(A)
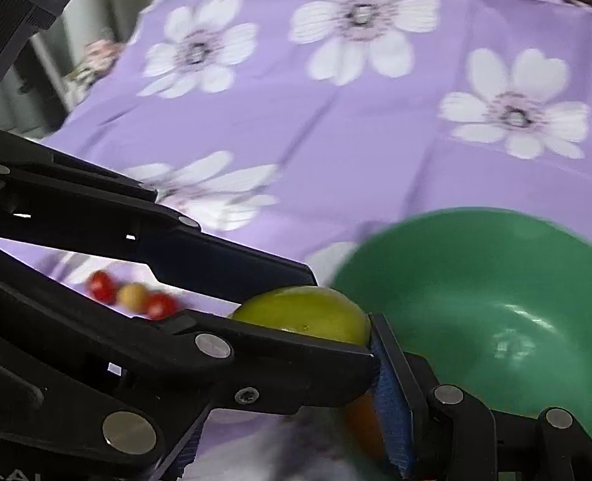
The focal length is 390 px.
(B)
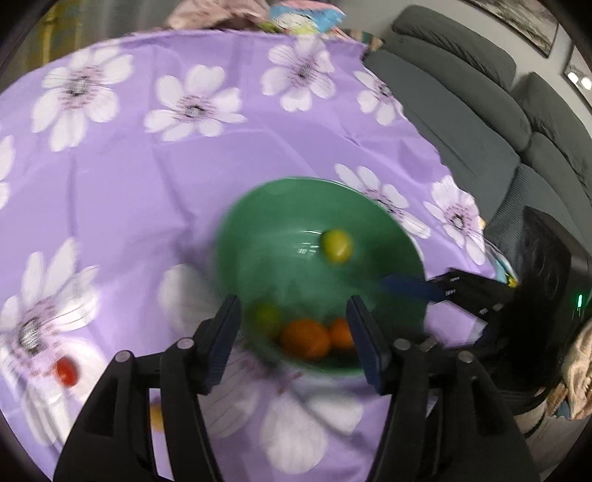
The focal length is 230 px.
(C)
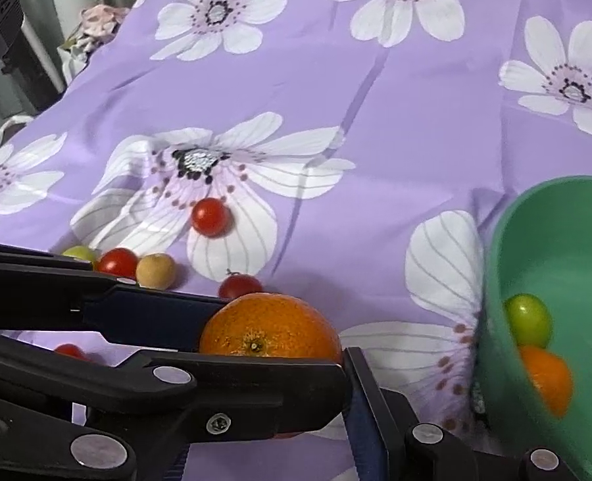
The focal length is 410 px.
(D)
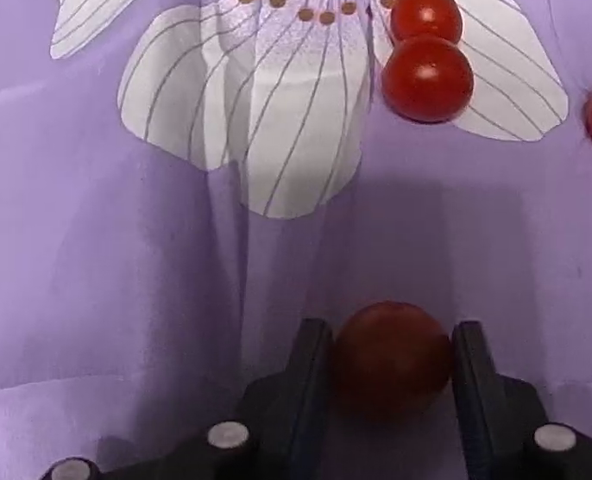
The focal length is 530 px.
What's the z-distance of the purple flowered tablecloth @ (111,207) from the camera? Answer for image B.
Around 22.7 cm
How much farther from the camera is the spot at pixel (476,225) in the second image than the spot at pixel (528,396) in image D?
39.0 cm
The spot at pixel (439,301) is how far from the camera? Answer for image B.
Around 15.2 cm
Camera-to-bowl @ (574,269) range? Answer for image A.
Around 20.9 cm
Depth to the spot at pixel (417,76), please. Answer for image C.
Around 48.3 cm
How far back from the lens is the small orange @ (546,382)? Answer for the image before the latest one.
Around 14.8 cm
